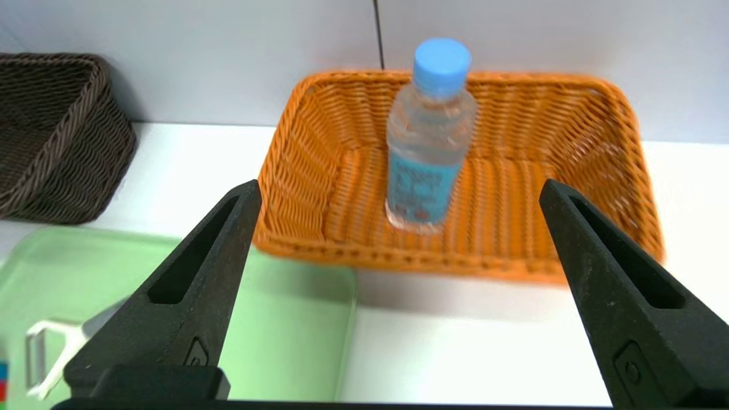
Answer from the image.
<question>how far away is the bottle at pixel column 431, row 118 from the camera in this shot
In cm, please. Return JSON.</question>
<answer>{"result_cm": 23}</answer>
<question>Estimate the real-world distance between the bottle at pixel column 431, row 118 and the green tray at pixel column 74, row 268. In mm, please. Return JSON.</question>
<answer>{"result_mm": 401}</answer>
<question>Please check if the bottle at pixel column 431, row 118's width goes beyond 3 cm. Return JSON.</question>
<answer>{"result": true}</answer>
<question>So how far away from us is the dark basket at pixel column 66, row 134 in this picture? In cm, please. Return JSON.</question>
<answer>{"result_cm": 35}</answer>
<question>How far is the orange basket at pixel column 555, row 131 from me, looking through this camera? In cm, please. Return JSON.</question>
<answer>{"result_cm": 35}</answer>
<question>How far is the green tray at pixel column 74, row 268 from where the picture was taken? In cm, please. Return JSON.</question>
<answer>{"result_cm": 39}</answer>
